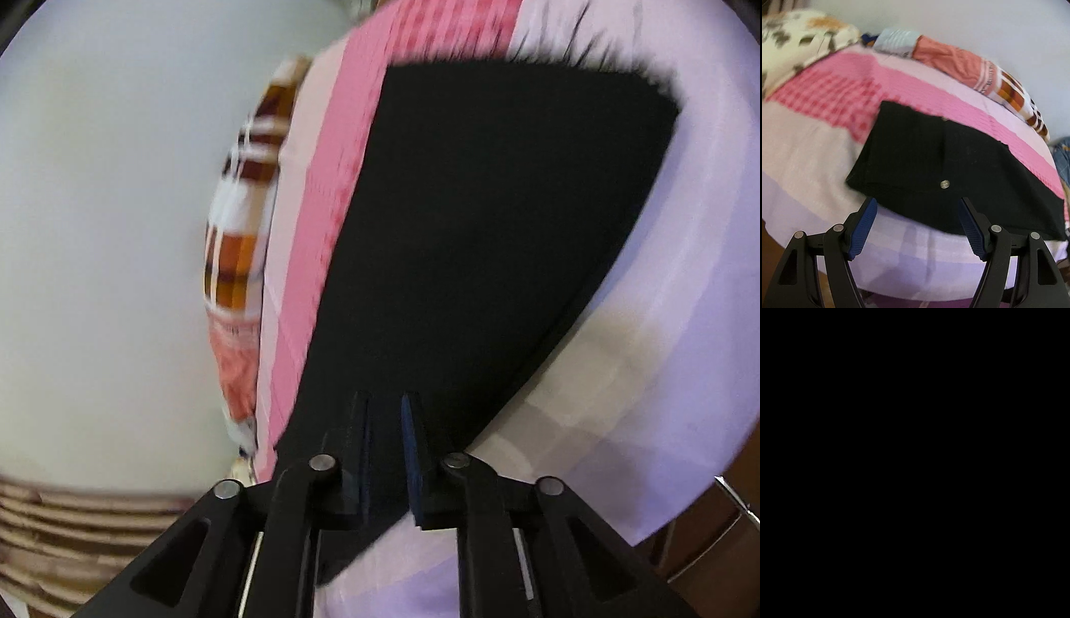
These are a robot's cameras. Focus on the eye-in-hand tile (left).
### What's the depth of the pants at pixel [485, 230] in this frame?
13.7 centimetres

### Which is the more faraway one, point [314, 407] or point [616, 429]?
point [314, 407]

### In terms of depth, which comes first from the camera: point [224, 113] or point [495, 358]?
point [495, 358]

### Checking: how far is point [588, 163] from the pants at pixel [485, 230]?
5.9 centimetres

